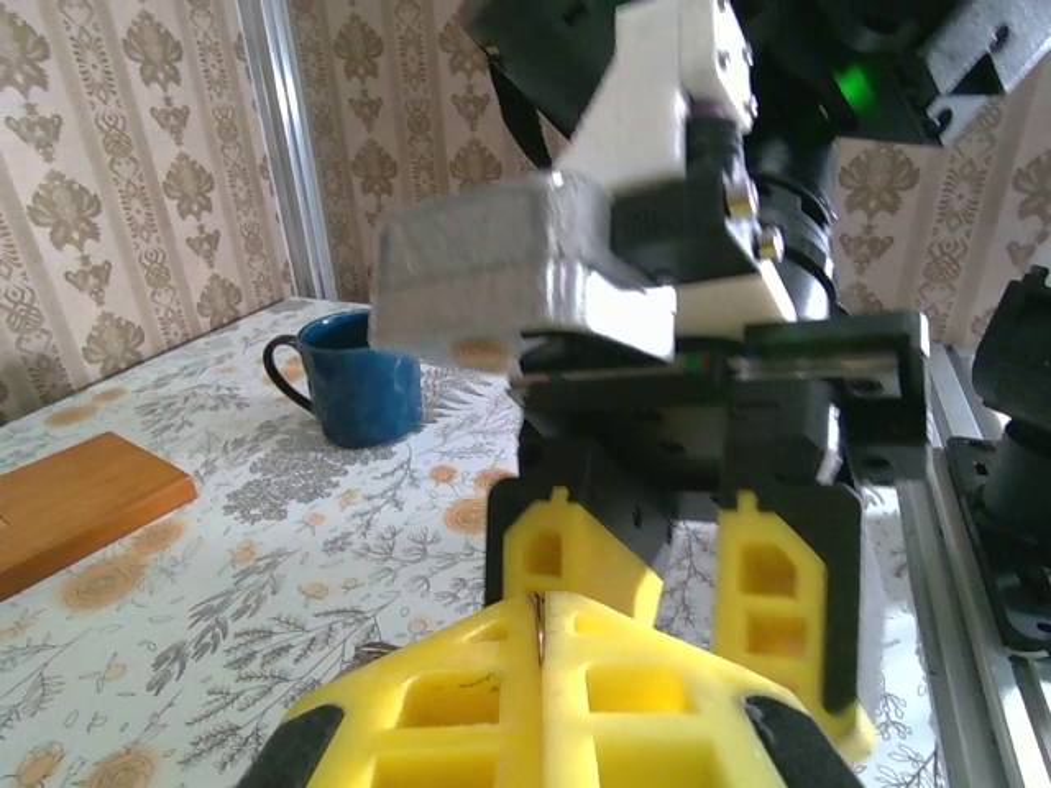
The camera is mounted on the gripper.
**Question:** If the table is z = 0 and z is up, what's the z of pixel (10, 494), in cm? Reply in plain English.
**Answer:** Its height is 1.8 centimetres.

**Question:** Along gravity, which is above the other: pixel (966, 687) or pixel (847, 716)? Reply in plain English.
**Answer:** Pixel (847, 716) is higher.

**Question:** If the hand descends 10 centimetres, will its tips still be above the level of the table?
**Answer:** yes

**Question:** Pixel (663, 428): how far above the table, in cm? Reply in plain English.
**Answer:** Its height is 18.4 centimetres.

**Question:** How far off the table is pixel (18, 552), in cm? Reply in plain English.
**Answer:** Its height is 1.7 centimetres.

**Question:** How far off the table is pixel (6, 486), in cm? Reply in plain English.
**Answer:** It's 1.8 centimetres up.

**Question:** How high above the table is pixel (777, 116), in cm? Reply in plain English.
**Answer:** Its height is 24.3 centimetres.

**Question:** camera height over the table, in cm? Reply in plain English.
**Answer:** It's 25.5 centimetres up.

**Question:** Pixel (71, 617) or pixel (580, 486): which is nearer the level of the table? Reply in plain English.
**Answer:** It's pixel (71, 617).

